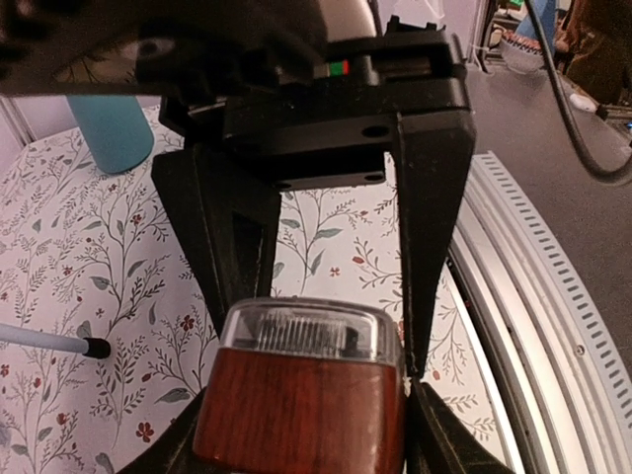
Operator: Not the pixel distance, the real one: how far is point column 351, row 365 from point column 239, row 116?
Robot: 7.5cm
Operator: For the log: distance between point column 466, row 277 and point column 480, row 407?
Robot: 12.4cm
Operator: Compute the depth of point column 498, row 79 in camera coordinates.
Robot: 57.6cm
Operator: What distance is point column 239, row 116 from the camera at?
Robot: 9.5cm
Operator: distance from camera to point column 98, row 291?
Robot: 30.3cm
Operator: Give the depth of point column 351, row 365 relative to the camera.
Robot: 6.1cm
